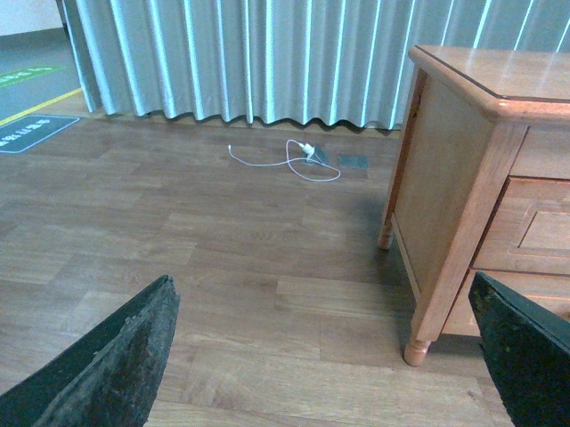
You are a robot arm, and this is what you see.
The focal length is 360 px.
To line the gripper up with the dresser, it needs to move 9.5 in right.
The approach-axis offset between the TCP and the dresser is 13.0 in.
